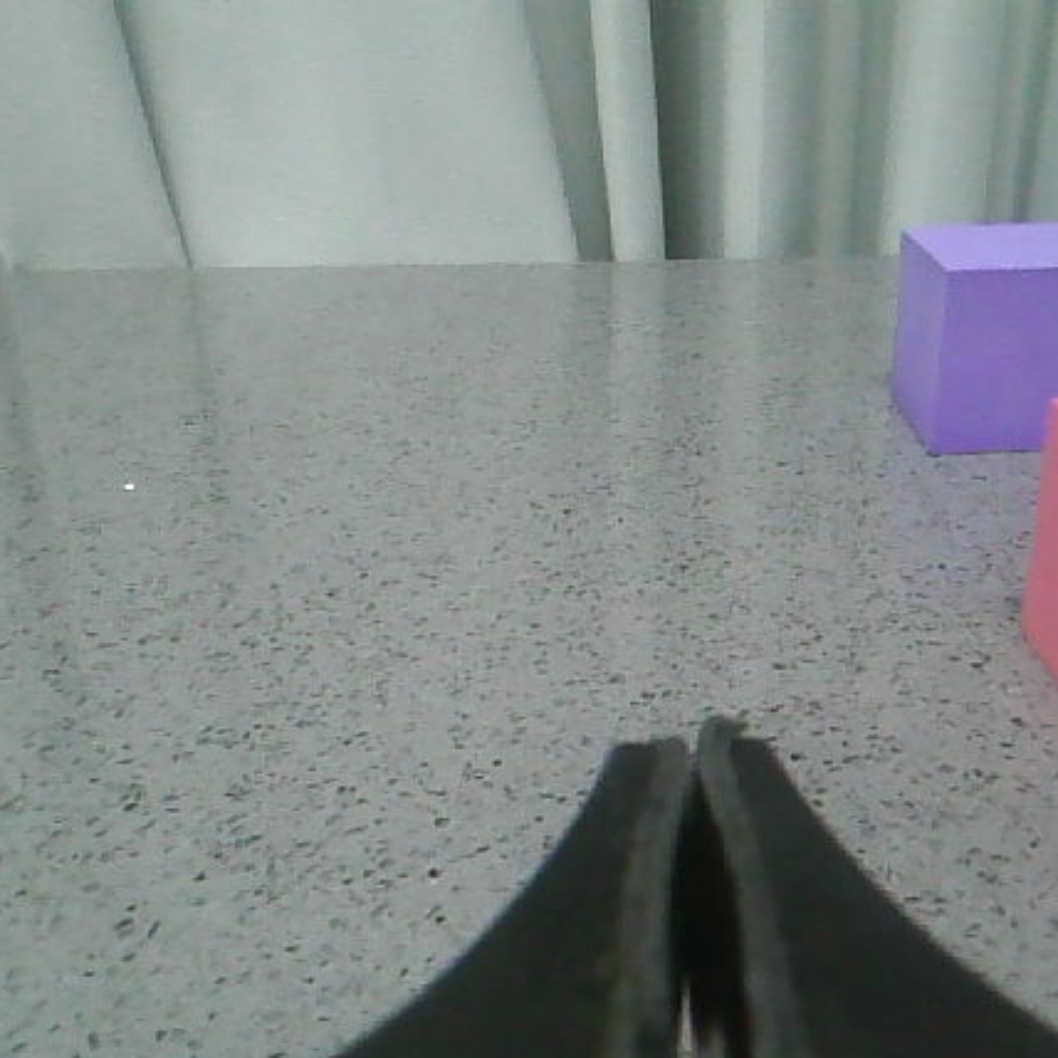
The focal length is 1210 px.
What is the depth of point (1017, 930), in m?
0.20
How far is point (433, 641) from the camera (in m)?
0.29
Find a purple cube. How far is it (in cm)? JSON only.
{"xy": [1017, 310], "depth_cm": 36.7}
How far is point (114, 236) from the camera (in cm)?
60.8
